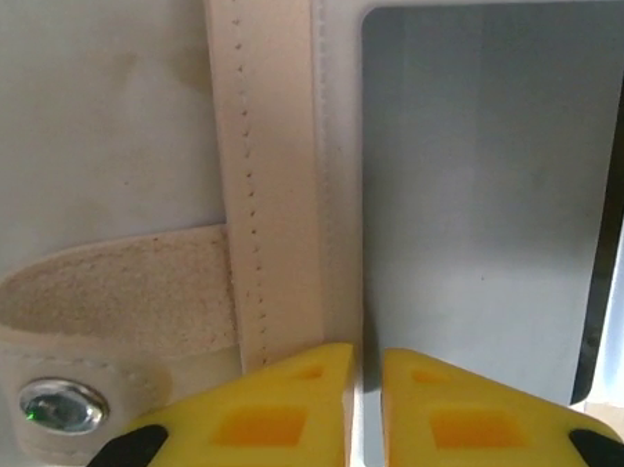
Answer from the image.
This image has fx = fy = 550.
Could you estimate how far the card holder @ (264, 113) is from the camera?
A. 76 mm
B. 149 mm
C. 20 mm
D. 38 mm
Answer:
A.
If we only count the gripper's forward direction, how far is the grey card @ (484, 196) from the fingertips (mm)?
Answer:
12 mm
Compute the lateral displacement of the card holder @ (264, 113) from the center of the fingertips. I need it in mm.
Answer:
15 mm to the left
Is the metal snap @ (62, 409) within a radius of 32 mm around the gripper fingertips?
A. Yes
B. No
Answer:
B.
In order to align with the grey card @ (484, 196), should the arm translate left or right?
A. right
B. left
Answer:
A.
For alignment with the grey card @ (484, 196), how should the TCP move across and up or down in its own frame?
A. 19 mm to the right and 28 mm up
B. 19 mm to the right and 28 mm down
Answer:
A.
